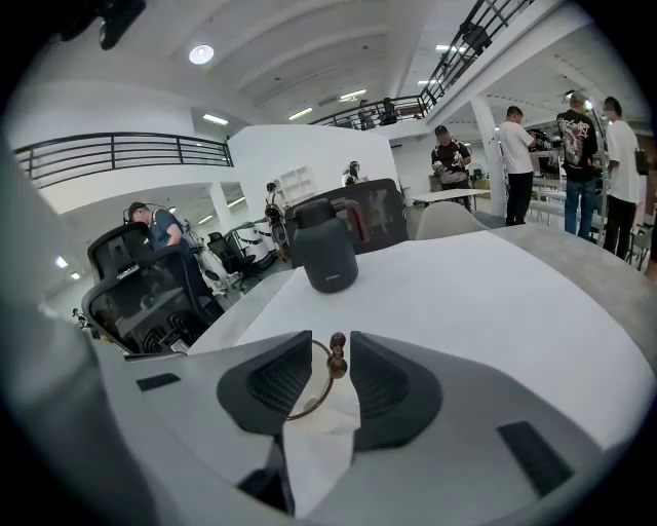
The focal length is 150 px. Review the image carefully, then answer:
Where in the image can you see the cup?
(305, 402)

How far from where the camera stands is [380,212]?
20.77 inches

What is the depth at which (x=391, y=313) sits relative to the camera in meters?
0.249

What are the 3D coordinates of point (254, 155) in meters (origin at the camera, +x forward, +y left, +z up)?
(3.078, 1.829, 2.506)

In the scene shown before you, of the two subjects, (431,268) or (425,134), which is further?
(425,134)

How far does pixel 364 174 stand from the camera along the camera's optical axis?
2892 millimetres

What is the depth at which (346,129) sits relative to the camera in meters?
2.599

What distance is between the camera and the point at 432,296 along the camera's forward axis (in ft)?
0.823

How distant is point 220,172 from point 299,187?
204.5 centimetres

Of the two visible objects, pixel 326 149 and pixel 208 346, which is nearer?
pixel 208 346

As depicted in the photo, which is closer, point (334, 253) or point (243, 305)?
point (334, 253)

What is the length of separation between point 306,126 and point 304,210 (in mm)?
3615

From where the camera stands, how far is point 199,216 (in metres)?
3.912

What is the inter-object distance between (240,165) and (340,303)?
4.468 m

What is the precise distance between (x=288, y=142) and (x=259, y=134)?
33.83 inches

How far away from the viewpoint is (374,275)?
38.0cm

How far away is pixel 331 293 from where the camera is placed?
1.197 feet

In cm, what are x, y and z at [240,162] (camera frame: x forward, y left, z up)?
(321.4, 226.5, 246.1)
